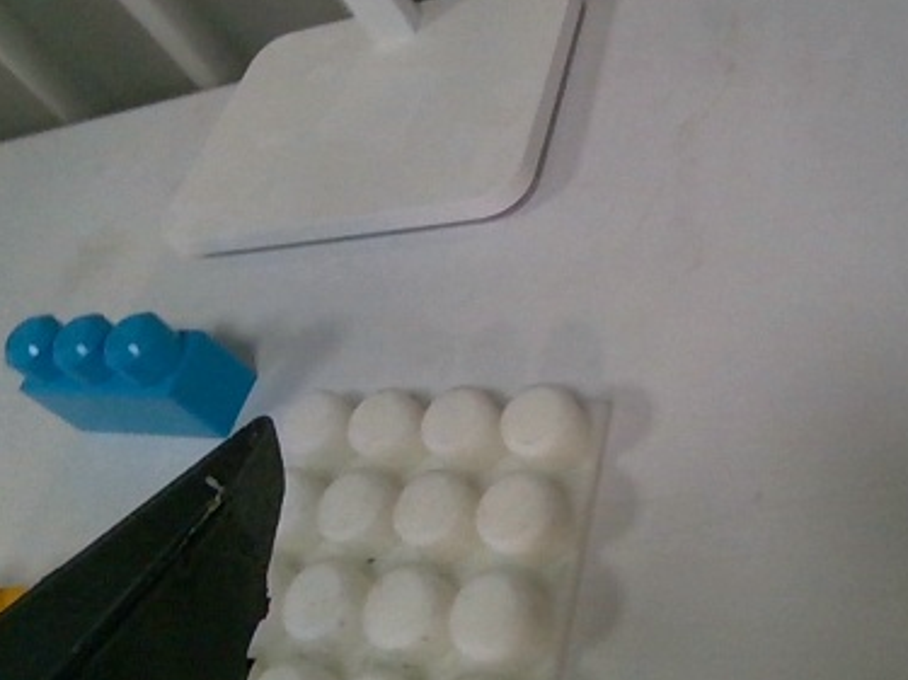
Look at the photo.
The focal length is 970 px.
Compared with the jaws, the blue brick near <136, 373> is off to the left.
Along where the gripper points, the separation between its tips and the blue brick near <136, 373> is 21.4 cm.
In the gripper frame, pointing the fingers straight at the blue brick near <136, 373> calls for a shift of 17.8 cm left and 16.4 cm down.
